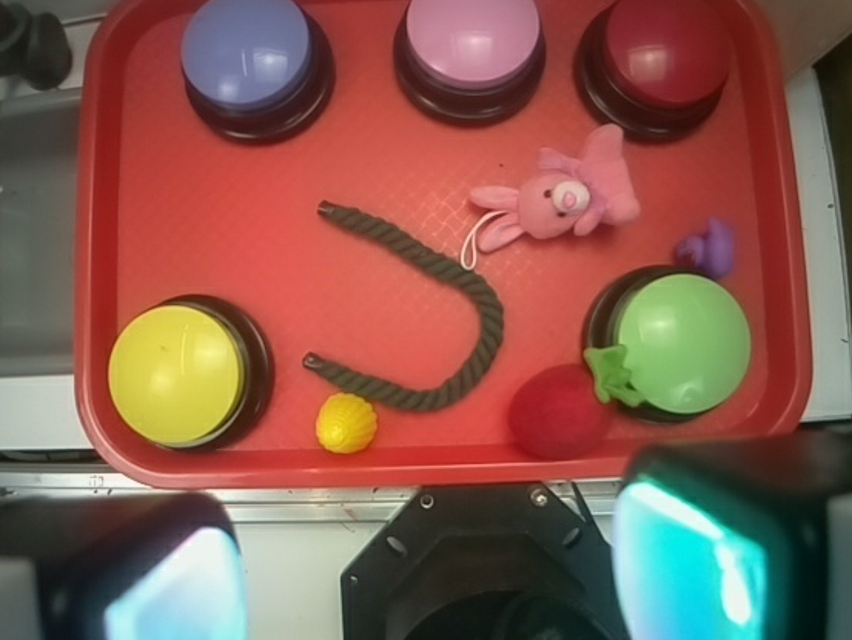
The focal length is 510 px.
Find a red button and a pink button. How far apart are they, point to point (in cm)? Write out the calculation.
Red button: pixel (657, 53), depth: about 26.2 cm
Pink button: pixel (470, 36), depth: about 25.9 cm
Gap across the image: about 10.0 cm
Depth gap = 26.2 - 25.9 = 0.3 cm
Total distance = sqrt(gap across the image^2 + depth gap^2) = sqrt(10.0^2 + 0.3^2) = 10.0 cm
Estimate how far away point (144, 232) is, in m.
0.288
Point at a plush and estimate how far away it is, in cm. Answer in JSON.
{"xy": [563, 198], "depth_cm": 25.4}
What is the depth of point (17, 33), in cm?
26.2
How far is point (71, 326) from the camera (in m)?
0.288
